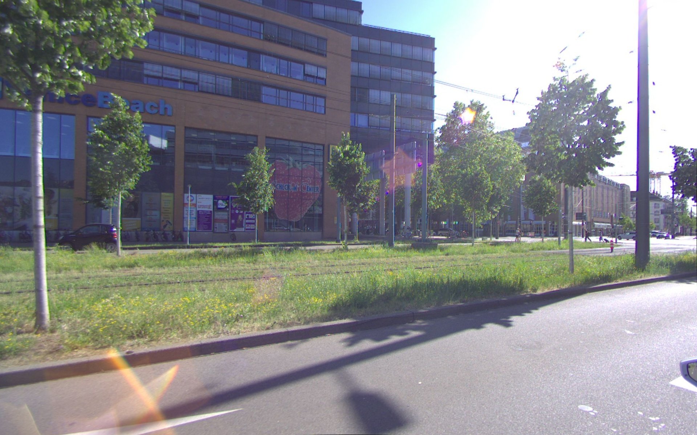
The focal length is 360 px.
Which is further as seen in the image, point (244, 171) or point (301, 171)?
point (301, 171)

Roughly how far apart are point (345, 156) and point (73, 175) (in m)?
25.5

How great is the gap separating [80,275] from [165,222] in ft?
84.1

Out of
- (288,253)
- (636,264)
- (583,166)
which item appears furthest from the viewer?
(288,253)

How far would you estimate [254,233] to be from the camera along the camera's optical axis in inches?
1164

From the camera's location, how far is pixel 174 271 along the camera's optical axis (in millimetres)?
11151

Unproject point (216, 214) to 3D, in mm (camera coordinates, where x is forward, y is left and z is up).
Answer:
(35231, 13229, 498)

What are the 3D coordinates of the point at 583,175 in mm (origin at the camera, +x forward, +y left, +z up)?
(9681, -6284, 1169)

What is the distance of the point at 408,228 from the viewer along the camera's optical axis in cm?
4263

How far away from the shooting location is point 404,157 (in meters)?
26.6

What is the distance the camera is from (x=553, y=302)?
6.76 m

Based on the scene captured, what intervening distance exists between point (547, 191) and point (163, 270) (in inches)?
1296

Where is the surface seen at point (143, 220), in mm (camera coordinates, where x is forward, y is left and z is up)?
(32522, 18913, -14)

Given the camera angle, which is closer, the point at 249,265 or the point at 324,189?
the point at 249,265

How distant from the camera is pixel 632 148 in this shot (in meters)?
11.9

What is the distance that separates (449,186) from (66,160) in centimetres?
4549

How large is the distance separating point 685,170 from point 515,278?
47.4ft

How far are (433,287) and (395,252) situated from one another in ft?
36.7

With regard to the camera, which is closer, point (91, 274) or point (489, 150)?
point (91, 274)

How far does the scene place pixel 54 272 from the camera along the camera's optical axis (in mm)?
10607

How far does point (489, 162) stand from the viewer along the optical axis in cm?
4901

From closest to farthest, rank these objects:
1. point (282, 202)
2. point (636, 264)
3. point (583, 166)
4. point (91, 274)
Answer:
point (583, 166) < point (91, 274) < point (636, 264) < point (282, 202)

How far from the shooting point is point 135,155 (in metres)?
15.3
